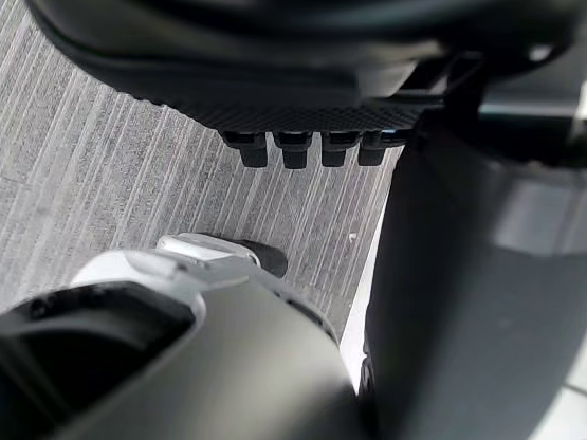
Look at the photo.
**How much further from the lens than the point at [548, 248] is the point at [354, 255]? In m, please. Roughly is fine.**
0.63 meters

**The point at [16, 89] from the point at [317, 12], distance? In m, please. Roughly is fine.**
0.76 meters

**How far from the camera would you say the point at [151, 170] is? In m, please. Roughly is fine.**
0.61 meters

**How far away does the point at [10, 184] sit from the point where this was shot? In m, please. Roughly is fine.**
0.58 meters

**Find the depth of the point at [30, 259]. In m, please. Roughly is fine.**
0.58 meters

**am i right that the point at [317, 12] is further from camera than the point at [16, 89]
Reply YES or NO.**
NO

